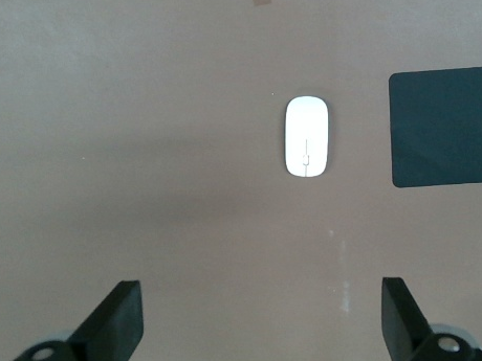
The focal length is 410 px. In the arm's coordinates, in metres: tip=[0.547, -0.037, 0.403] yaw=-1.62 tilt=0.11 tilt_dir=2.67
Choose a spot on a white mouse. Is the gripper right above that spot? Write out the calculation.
White mouse: pixel (305, 112)
Where the gripper would land: (295, 123)
Offset right in the image ~ 0.014 m
Offset up in the image ~ 0.016 m
Image right, in the arm's axes = (cos(yaw), sin(yaw)) = (cos(-1.62), sin(-1.62)) = (-0.049, -0.999)
Image up, in the arm's axes = (-sin(yaw), cos(yaw)) = (0.999, -0.049)
Move = offset right * image right + offset up * image up = 0.014 * (-0.049, -0.999) + 0.016 * (0.999, -0.049) = (0.015, -0.015) m
Target = tip + move = (0.547, -0.037) + (0.015, -0.015) = (0.562, -0.052) m
Length of the move = sqrt(0.015**2 + (-0.015)**2) = 0.021 m
Lined up (within 0.02 m)? 0.021 >= 0.02, so no
